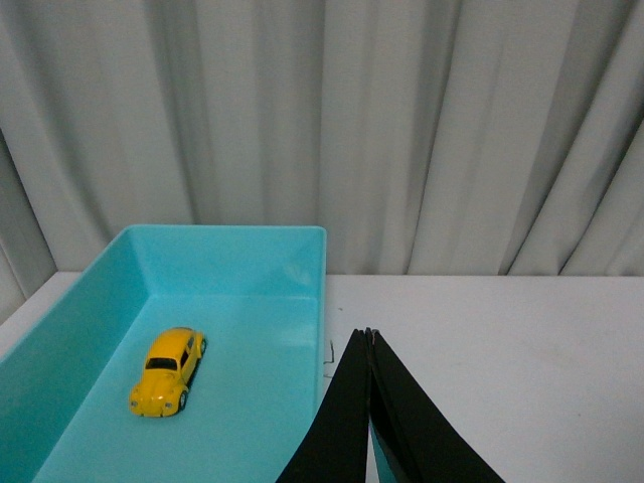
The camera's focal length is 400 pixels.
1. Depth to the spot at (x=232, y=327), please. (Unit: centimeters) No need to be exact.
around 47 cm
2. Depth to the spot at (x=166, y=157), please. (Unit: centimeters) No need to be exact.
around 46 cm
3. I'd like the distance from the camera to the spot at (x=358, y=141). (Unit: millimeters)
around 455 mm
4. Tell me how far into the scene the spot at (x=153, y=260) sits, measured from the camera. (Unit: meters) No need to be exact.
around 0.50 m
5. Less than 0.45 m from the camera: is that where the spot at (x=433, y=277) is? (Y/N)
N
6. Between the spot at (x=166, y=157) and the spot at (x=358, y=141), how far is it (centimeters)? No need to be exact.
around 22 cm
